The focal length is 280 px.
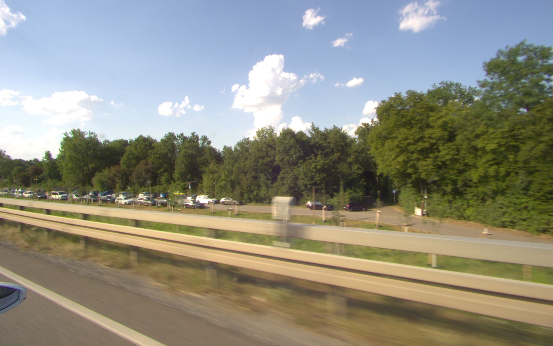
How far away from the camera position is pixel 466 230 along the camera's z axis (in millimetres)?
31363

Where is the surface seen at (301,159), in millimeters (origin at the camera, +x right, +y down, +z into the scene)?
(4917, -3571, 56882)

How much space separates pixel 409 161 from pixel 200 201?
39.3m

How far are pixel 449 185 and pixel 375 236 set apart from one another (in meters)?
14.8

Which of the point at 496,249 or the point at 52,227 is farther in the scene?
the point at 496,249

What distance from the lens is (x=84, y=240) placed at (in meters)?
6.34

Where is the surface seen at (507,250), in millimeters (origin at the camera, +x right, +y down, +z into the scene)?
(20124, 6094, 24674)

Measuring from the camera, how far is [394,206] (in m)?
51.4

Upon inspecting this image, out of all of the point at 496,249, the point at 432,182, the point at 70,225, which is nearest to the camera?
the point at 70,225

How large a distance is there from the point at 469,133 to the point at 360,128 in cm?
4570

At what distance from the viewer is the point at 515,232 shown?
29.5m

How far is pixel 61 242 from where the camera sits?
22.1 feet

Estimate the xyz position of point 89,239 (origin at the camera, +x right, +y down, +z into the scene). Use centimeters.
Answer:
(-428, 134, 646)

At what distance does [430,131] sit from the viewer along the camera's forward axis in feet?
119

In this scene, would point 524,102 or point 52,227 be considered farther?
point 524,102

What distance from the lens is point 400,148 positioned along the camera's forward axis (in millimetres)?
37883

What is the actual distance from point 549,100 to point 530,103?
3.81 meters

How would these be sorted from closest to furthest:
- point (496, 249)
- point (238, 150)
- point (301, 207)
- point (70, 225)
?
point (70, 225) → point (496, 249) → point (301, 207) → point (238, 150)

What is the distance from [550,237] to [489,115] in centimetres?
1325

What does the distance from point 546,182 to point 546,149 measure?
125 inches

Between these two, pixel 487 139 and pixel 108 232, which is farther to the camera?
pixel 487 139

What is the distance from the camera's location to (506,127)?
2955 cm

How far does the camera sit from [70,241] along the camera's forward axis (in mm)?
6542
